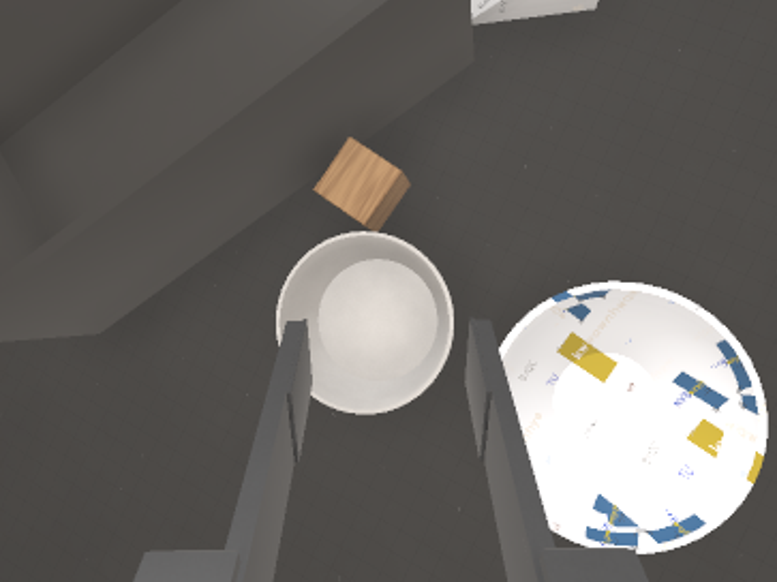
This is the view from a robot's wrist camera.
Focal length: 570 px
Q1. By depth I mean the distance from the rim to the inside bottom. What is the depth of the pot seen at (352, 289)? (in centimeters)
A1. 4.2

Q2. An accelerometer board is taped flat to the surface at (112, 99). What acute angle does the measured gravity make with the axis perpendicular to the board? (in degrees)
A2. 0

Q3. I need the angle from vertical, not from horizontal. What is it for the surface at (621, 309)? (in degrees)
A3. 44

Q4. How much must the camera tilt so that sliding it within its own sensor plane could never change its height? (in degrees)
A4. 10

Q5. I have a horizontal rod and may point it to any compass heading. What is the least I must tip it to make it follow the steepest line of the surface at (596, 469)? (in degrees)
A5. 35

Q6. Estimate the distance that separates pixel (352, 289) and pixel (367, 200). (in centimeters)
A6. 6.5

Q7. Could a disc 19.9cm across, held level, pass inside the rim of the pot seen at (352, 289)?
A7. No.

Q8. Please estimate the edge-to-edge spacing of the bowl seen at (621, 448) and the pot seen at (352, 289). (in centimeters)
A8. 2.5

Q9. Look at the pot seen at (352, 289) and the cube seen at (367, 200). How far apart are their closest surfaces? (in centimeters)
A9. 0.5

